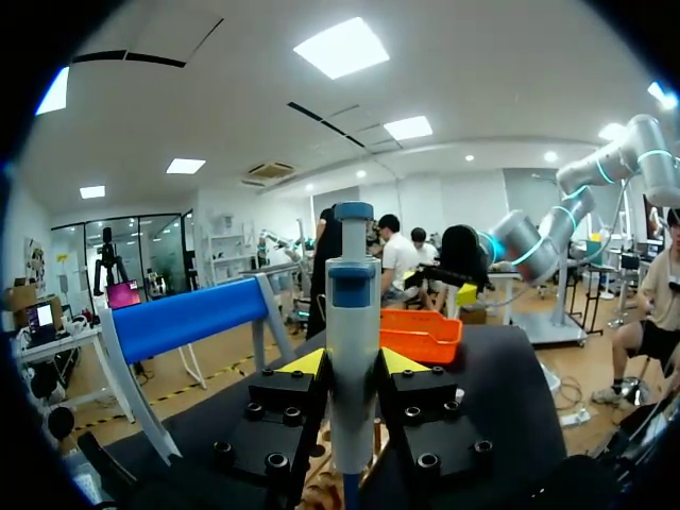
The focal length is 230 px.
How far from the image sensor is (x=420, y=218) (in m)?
5.154

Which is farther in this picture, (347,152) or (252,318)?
(347,152)

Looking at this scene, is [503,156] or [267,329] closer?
[267,329]

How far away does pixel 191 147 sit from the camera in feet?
7.233

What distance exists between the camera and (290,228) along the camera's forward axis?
20.258 ft

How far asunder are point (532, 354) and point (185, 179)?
16.183ft

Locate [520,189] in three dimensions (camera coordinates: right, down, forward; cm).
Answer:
(393.6, -176.3, 393.4)

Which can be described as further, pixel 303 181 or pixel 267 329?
pixel 303 181

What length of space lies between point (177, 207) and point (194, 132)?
3.575m

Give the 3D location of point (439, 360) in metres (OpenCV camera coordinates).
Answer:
(0.219, 0.235, 0.491)

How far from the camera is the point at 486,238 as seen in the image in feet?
1.480

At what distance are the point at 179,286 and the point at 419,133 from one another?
6.135 metres

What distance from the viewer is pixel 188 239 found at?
4.607m

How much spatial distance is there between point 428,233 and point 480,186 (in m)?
1.733

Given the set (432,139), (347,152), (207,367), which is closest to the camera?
(207,367)

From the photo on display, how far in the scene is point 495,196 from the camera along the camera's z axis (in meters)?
4.236

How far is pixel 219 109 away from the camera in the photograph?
5.429 feet

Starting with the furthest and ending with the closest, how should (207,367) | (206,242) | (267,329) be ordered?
(206,242) → (267,329) → (207,367)

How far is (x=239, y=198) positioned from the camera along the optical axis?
4.759m

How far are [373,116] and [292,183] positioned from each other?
276.0 cm

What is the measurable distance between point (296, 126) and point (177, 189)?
125.85 inches

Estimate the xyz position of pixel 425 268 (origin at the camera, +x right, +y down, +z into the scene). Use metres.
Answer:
(0.136, 0.005, 0.394)

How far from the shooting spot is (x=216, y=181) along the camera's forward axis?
149.36 inches
